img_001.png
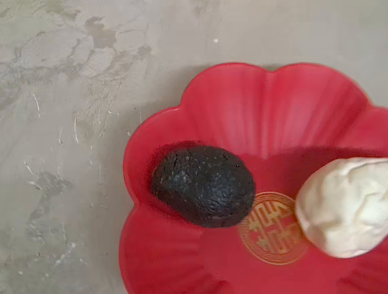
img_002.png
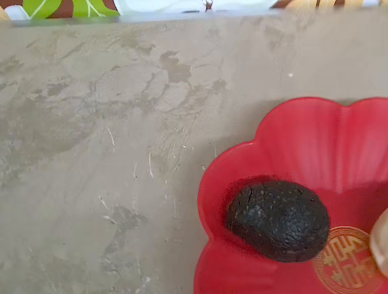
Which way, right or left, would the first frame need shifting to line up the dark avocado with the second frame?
right
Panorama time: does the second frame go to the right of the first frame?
no
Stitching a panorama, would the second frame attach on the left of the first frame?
yes
